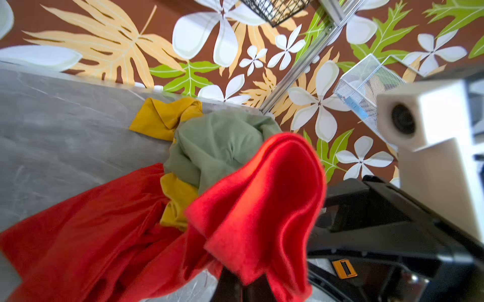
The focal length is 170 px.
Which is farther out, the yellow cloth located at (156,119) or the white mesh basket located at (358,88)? white mesh basket
